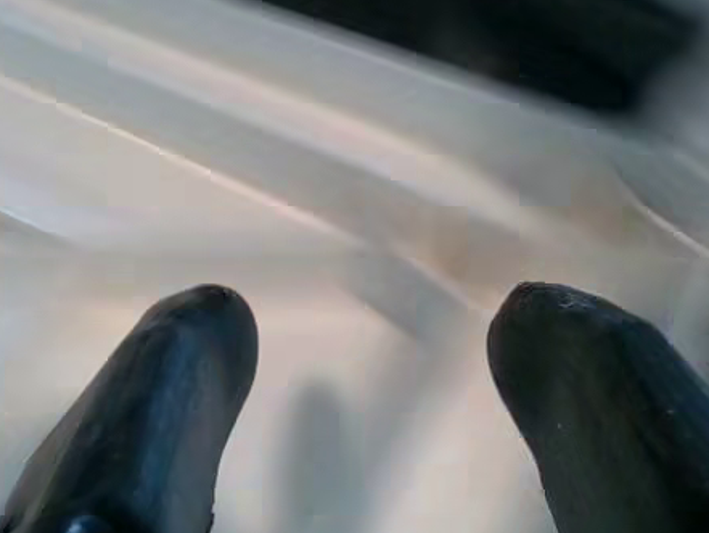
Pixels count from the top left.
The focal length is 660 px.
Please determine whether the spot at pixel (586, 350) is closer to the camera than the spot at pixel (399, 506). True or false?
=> true
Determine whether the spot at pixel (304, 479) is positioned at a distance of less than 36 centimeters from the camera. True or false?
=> true
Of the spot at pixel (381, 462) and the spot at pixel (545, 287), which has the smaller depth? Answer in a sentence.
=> The spot at pixel (545, 287) is the nearer one.
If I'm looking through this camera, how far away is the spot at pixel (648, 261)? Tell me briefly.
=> Roughly 17.2 centimeters from the viewpoint.
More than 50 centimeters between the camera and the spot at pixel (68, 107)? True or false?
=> false
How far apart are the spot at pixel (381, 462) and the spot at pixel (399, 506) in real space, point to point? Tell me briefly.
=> approx 1.1 centimeters
